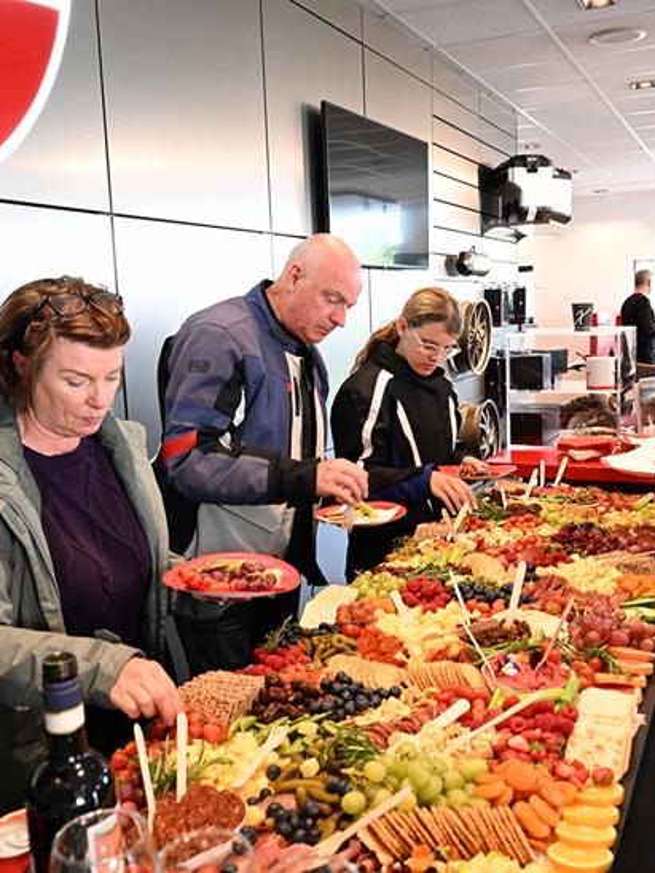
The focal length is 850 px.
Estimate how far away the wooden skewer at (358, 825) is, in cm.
124.7
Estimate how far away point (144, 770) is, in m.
1.323
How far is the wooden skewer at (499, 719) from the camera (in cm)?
154.4
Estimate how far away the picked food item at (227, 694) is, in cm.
164.2
